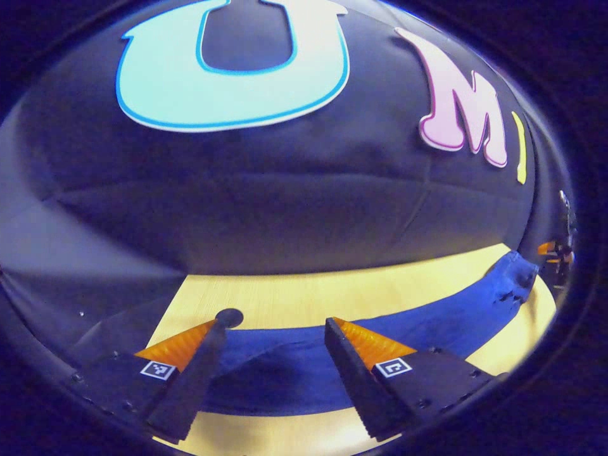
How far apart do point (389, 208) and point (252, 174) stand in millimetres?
232

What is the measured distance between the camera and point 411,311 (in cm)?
32.8

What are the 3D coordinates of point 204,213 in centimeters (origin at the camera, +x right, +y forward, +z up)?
(-14.5, 27.2, 2.5)

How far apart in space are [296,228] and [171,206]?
20.0 cm

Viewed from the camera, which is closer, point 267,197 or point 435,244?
point 267,197

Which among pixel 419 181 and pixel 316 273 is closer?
pixel 419 181

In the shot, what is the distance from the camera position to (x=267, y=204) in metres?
0.282

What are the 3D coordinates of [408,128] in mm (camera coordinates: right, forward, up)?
(156, 231, 159)

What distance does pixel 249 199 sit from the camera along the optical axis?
270 mm

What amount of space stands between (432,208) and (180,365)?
438 mm

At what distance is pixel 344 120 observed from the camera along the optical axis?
212 mm

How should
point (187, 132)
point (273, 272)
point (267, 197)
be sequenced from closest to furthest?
point (187, 132) < point (267, 197) < point (273, 272)

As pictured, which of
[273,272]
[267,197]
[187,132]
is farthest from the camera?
[273,272]

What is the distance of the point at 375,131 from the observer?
0.750ft

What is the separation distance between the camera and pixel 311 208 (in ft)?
0.984

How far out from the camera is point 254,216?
0.960 feet

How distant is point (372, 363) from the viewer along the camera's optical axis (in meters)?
0.078

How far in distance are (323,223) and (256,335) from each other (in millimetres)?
225

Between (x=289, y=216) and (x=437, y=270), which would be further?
(x=437, y=270)

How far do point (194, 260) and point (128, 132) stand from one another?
0.938 ft

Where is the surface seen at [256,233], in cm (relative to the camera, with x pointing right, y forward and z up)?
(-7.6, 31.9, -1.0)

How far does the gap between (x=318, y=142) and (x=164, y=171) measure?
7.97 inches

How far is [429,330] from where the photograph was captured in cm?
27.0
